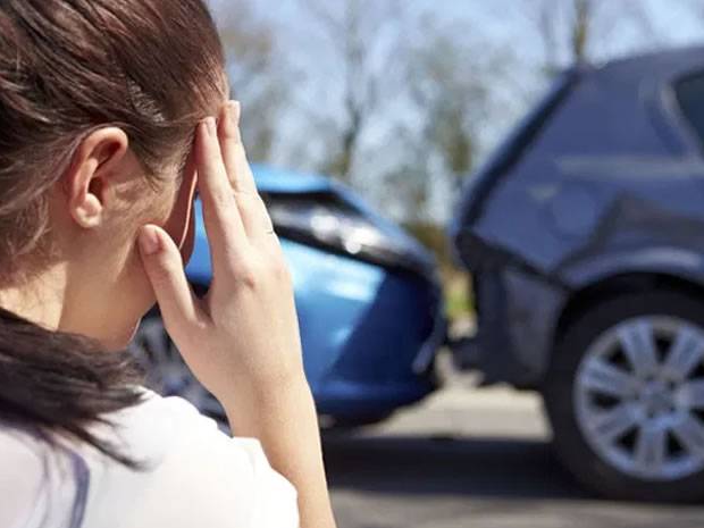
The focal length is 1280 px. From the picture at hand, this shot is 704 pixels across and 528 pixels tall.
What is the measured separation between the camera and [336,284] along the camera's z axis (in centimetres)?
438

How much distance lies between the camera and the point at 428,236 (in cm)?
2732

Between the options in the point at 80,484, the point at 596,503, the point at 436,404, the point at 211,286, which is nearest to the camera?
the point at 80,484

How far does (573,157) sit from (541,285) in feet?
1.59

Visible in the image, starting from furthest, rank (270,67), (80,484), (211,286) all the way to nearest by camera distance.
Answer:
1. (270,67)
2. (211,286)
3. (80,484)

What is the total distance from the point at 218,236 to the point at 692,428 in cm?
346

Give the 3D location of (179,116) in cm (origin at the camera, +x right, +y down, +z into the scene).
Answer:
(-13, -11, 98)

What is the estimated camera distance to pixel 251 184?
1.09 meters

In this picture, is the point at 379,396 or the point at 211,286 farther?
the point at 379,396

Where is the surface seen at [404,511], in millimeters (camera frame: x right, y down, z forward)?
(170, 798, 4122)

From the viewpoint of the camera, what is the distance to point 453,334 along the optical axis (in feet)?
16.3

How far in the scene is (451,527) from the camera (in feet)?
12.7

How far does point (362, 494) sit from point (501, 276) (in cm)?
89

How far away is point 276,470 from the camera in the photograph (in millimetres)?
1001

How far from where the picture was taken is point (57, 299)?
95 centimetres

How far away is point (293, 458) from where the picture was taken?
101 cm

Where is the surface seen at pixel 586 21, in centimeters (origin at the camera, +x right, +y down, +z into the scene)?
(405, -419, 2202)

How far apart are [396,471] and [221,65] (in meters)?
3.97

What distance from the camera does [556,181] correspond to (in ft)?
14.6

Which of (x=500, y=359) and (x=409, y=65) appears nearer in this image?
(x=500, y=359)

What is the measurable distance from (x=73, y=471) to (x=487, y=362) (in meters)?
3.71

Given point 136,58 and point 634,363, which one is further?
point 634,363

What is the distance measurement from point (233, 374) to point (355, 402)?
3.35 metres
